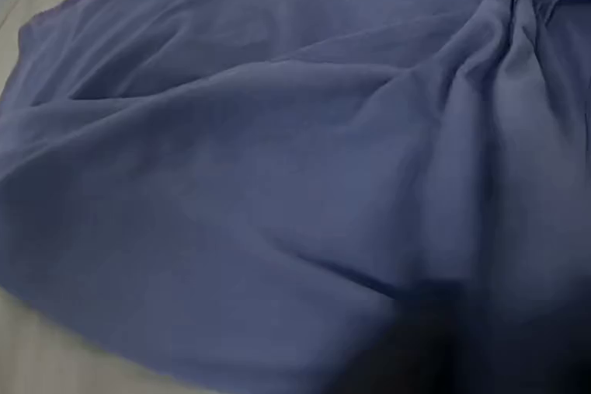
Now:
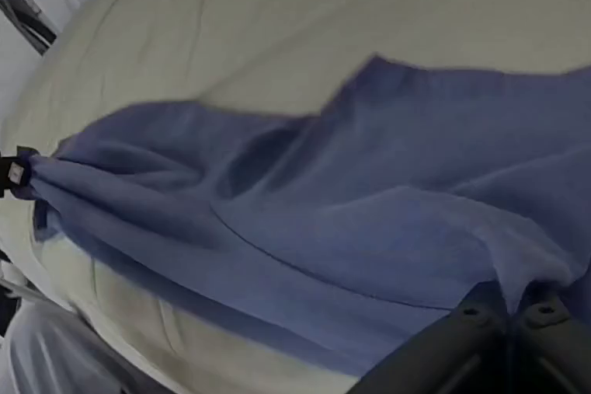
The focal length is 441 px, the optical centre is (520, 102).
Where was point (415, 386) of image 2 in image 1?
on the gripper
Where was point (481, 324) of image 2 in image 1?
on the gripper
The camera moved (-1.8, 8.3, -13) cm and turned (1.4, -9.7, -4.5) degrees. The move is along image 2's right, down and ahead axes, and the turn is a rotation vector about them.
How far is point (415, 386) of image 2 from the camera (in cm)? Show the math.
In image 1: it moves with the camera, so can't triangulate
Depth by eye ≈ 6.4 cm
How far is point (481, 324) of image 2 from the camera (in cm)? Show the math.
In image 1: it moves with the camera, so can't triangulate
Depth by eye ≈ 8.6 cm
